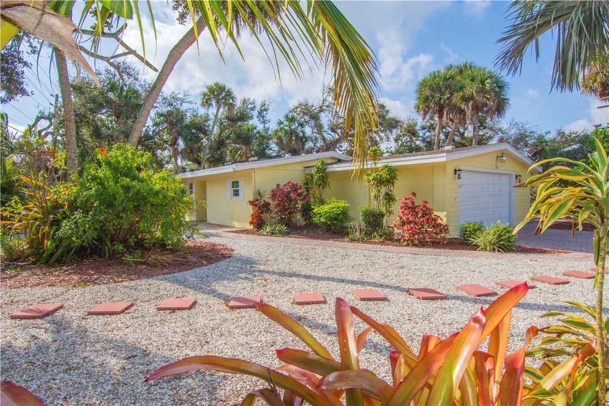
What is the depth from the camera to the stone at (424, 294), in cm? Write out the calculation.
Edge pixels: (409, 294), (444, 294)
Physical span across the view ≈ 53.2 cm
Span in pixels = 444 − 409 = 35 px
Focal length ≈ 320 px
Depth = focal length × physical span ÷ span in pixels = 320 × 53.2 ÷ 35 = 486.4 cm
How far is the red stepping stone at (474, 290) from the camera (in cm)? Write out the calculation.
Edge pixels: (457, 289), (493, 290)
Physical span across the view ≈ 56.3 cm
Span in pixels = √((493 − 457)² + (290 − 289)²) = 36 px
Depth = focal length × physical span ÷ span in pixels = 320 × 56.3 ÷ 36 = 500.4 cm
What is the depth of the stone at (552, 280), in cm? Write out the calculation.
Edge pixels: (531, 277), (567, 283)
Physical span across the view ≈ 63.9 cm
Span in pixels = √((567 − 531)² + (283 − 277)²) = 36 px
Depth = focal length × physical span ÷ span in pixels = 320 × 63.9 ÷ 36 = 568.0 cm
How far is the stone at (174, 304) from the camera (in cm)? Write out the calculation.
Edge pixels: (159, 304), (195, 304)
Physical span across the view ≈ 49.8 cm
Span in pixels = 195 − 159 = 36 px
Depth = focal length × physical span ÷ span in pixels = 320 × 49.8 ÷ 36 = 442.7 cm
